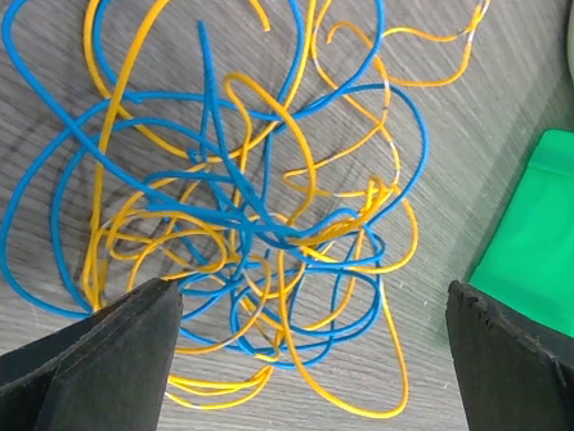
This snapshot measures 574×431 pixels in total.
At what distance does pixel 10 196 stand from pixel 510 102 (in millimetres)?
268

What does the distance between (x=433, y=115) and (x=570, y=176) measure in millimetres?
121

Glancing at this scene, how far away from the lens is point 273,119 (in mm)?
184

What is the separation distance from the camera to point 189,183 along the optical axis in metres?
0.18

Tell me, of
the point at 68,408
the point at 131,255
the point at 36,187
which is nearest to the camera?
the point at 68,408

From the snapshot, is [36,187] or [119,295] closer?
[36,187]

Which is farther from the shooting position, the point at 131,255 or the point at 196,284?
the point at 196,284

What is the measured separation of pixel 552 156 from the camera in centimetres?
31.9

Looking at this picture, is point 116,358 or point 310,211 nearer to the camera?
point 116,358

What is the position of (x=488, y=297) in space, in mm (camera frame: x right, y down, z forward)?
(50, 20, 122)

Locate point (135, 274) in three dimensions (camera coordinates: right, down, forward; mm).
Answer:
(-51, 20, 175)

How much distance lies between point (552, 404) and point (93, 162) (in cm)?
13.6

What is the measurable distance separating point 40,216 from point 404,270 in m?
0.19

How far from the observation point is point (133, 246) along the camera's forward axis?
17.1 cm

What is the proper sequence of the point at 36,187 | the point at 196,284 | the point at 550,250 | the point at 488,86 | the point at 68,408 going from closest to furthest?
1. the point at 68,408
2. the point at 36,187
3. the point at 196,284
4. the point at 488,86
5. the point at 550,250

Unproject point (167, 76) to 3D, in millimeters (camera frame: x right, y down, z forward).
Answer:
(-37, -43, 162)

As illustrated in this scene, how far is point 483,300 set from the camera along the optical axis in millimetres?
119

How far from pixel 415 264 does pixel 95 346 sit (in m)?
0.22

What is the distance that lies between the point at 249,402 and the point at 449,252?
0.15 m

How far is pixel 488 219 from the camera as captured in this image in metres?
0.32

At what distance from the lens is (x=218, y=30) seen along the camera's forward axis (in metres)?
0.17

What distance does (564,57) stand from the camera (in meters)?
0.32

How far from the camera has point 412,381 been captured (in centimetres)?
32.4
